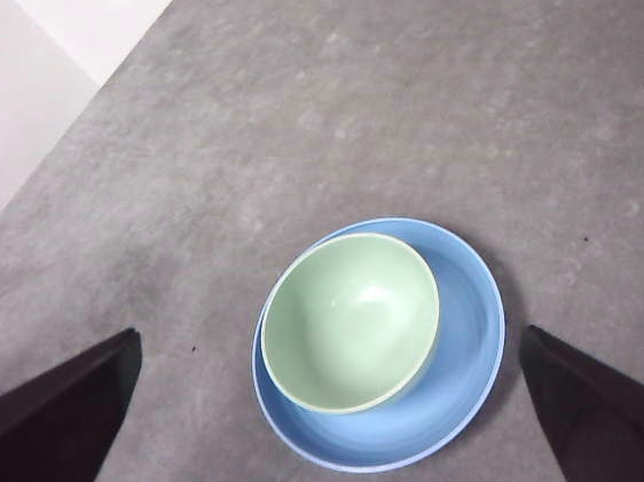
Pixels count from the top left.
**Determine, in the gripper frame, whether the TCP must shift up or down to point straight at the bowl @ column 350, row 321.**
down

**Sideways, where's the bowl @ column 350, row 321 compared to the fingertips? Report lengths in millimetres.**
16 millimetres right

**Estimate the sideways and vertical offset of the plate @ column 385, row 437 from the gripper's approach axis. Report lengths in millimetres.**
38 millimetres right, then 199 millimetres down

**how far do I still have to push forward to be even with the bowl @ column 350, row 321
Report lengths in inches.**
10.3 inches

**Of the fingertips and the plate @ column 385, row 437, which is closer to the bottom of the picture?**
the plate @ column 385, row 437

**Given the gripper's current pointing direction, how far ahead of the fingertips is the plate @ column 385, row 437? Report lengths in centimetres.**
17.6 centimetres

